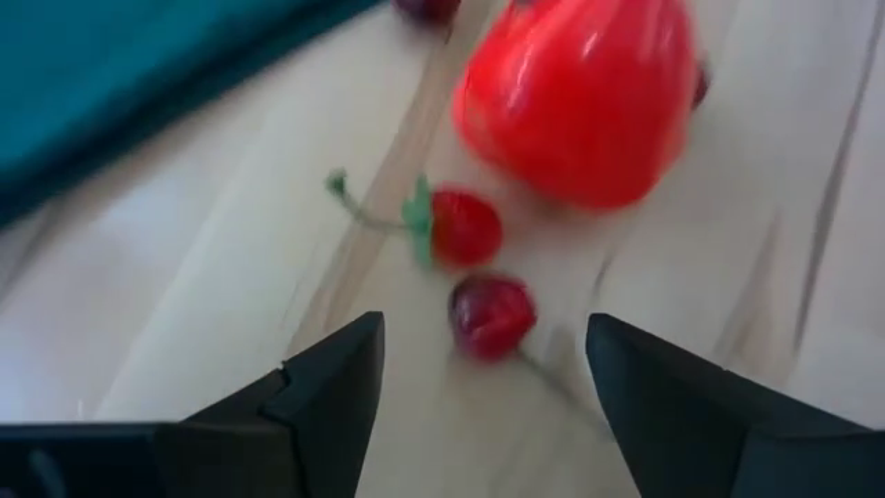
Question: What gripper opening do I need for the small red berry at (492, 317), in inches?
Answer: 0.9 inches

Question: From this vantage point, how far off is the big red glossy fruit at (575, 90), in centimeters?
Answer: 9.4 centimeters

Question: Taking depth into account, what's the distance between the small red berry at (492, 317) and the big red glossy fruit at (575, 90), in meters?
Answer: 0.057 meters

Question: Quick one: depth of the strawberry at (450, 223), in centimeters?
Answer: 12.4 centimeters

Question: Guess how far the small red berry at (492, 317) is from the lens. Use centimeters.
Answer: 11.4 centimeters

